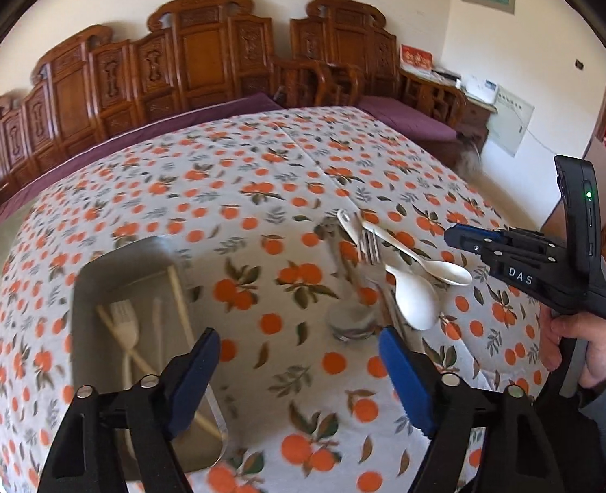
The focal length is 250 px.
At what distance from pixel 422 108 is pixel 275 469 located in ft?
5.228

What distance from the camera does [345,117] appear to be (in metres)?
0.617

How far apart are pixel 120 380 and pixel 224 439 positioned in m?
0.137

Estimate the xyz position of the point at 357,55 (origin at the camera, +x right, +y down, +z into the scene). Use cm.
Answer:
(31.7, -112.4, 112.7)

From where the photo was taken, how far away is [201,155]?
0.432m

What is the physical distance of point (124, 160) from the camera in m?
0.444

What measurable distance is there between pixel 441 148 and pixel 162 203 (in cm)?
117.1

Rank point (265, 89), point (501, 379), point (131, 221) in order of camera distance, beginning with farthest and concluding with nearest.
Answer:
point (265, 89), point (131, 221), point (501, 379)

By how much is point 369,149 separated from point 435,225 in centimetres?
23.5

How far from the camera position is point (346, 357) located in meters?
0.203

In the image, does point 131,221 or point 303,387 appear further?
point 131,221

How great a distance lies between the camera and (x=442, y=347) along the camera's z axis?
0.684 ft

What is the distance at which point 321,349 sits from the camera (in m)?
0.207

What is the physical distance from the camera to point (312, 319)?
226 millimetres

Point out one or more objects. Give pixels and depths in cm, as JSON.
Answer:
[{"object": "metal spoon", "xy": [350, 318], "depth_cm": 22.8}, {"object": "pale fork", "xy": [126, 318], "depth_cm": 19.2}, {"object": "metal fork", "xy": [368, 249], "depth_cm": 29.0}, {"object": "metal tray", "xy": [97, 273], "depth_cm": 19.7}]

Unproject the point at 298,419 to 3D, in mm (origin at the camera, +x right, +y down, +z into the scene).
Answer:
(-4, 136, 164)

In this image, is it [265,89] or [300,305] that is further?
[265,89]

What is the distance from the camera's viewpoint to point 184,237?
0.289 m
